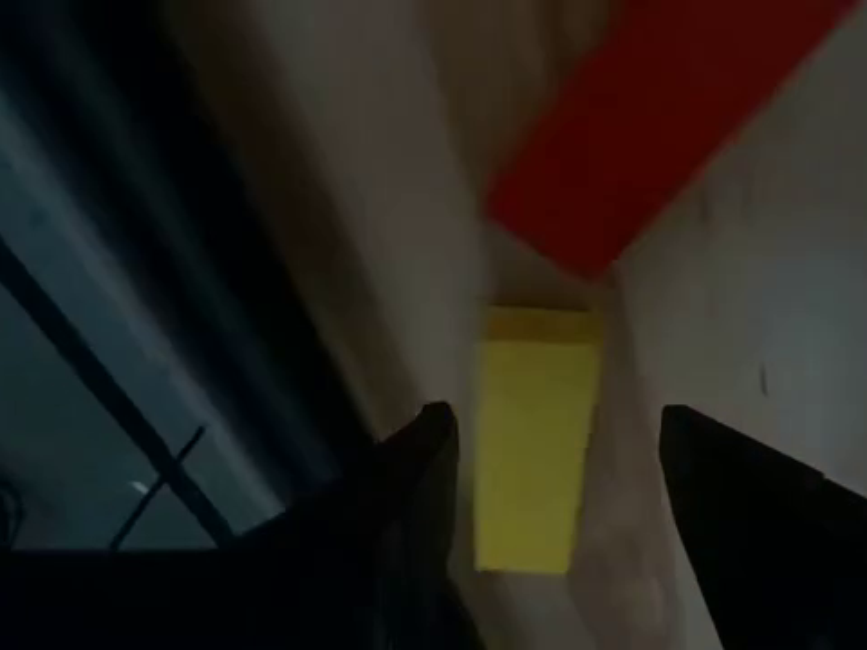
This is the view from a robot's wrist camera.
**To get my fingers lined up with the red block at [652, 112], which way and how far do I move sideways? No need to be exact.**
Right 1 centimetre.

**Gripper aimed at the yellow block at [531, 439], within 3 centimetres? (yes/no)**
Yes.

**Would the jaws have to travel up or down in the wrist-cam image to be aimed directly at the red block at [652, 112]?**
Up.

